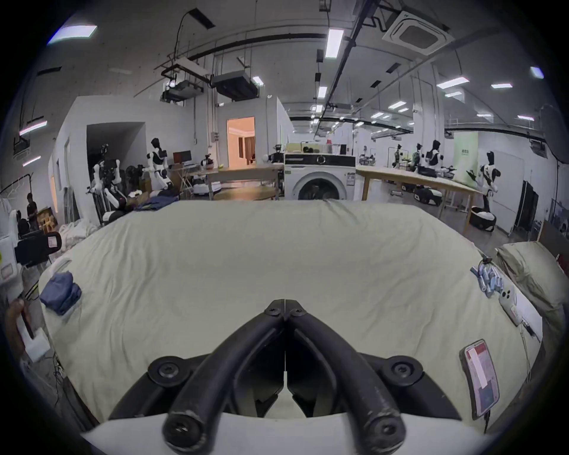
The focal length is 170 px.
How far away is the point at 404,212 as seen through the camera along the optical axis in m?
0.757

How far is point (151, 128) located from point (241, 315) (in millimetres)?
5701

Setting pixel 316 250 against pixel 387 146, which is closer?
pixel 316 250

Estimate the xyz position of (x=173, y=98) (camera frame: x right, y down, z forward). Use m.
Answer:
(-3.767, -4.387, 3.739)

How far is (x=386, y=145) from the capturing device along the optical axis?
227.85 inches

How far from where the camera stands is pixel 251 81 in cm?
424.6

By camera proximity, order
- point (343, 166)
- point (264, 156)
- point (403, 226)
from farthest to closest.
point (264, 156) > point (343, 166) > point (403, 226)

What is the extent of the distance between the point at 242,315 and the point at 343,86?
994.0 cm

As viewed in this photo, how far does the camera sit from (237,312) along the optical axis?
0.907 ft

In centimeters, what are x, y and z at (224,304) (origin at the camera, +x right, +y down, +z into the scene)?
(-11.7, 15.0, 29.4)

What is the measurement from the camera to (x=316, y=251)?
459 millimetres

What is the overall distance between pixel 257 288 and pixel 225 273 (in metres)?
0.096

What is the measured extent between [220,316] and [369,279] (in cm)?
32.5

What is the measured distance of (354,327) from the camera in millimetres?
239

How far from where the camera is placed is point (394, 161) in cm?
552.0

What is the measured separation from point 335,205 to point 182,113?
21.460ft

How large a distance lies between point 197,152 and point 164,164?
8.327ft

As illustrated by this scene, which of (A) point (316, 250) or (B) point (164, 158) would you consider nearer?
(A) point (316, 250)

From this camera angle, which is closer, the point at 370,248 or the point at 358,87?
the point at 370,248

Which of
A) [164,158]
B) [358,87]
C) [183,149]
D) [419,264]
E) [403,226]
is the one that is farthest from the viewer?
[358,87]

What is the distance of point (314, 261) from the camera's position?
0.419 meters

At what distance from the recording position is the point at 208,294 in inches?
12.36

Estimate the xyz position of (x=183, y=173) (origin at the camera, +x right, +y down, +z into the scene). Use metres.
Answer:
(-2.830, -1.525, 4.020)
